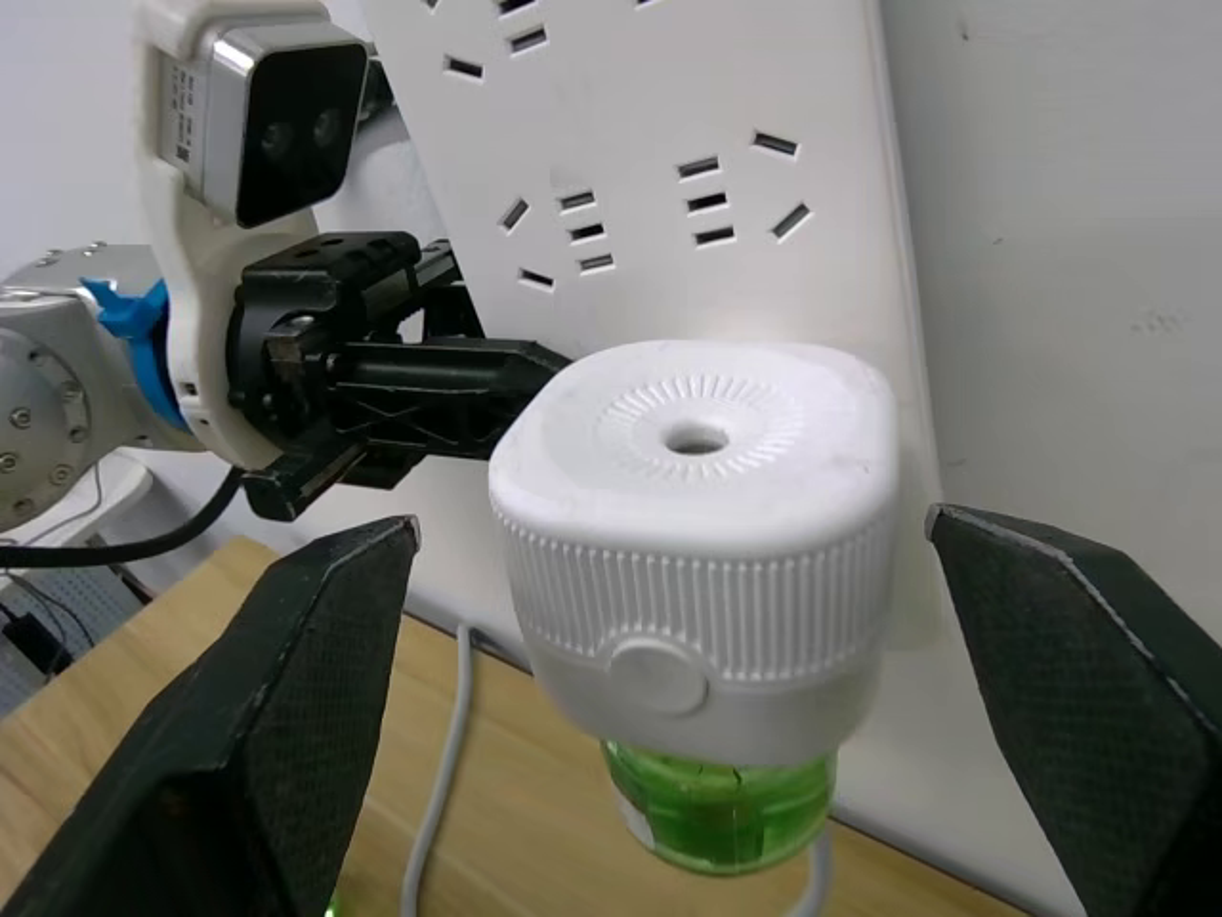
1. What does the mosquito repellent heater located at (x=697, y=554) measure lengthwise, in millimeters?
95 mm
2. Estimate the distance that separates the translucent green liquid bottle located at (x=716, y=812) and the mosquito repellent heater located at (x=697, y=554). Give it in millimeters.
60 mm
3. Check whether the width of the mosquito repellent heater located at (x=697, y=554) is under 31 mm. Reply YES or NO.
NO
